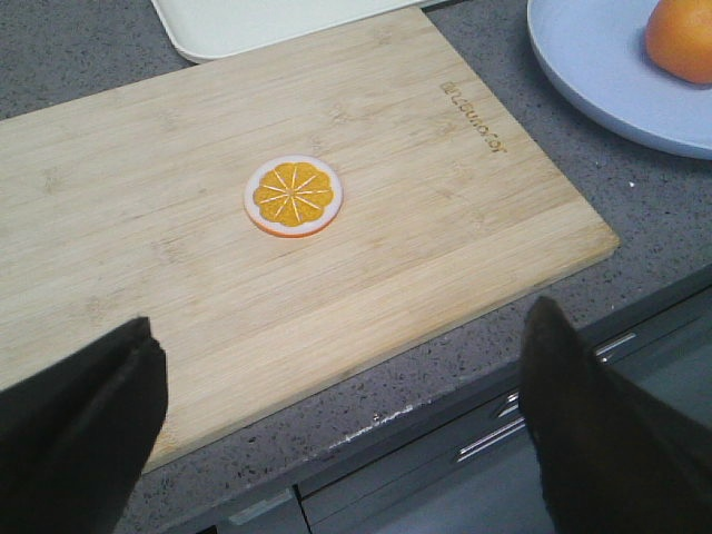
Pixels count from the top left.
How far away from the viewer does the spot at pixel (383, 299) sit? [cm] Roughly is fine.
29 cm.
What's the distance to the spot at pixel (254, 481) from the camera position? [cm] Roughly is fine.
25 cm.
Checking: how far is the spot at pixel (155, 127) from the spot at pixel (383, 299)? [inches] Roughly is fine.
7 in.
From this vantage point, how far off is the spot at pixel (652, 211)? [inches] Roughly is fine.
13 in.
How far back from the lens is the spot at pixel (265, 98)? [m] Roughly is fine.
0.36 m.
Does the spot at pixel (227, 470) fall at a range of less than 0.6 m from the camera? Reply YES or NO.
YES.
